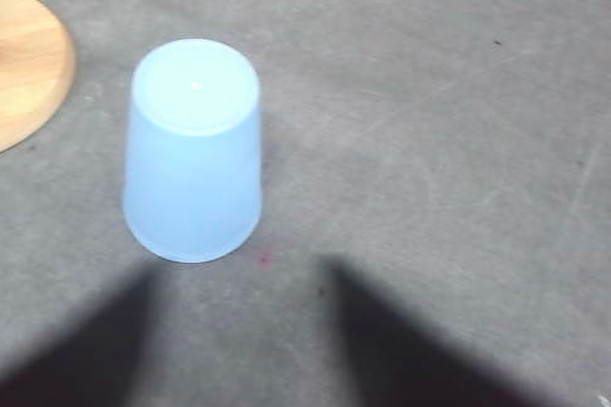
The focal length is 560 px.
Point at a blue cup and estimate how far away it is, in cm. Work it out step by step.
Pixel: (192, 198)
Edges: (126, 150), (259, 150)
Size in pixels = 259 - 126 = 133 px
Actual size ≈ 6.5 cm
Distance = focal length * actual size / size in pixels = 560 * 6.5 / 133 = 27.4 cm
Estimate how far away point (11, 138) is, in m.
0.347
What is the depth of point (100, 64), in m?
0.394
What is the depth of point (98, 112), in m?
0.370
